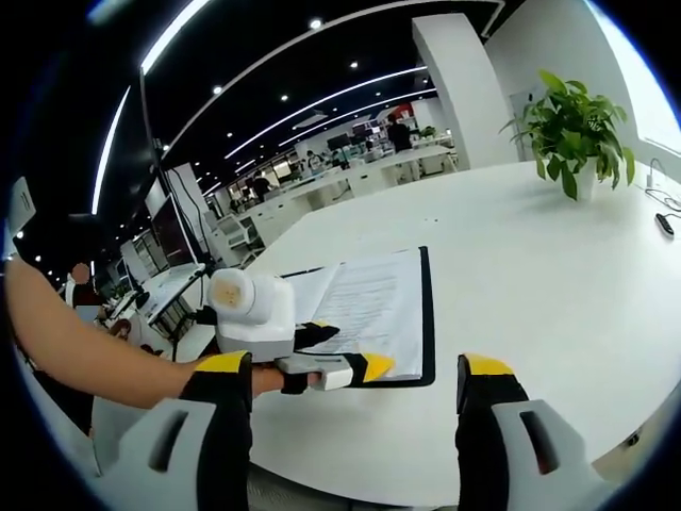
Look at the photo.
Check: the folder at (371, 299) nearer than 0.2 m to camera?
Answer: No.
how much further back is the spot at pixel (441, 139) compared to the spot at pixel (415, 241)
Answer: ~3.74 m.
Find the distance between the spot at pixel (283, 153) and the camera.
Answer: ~5.46 m.
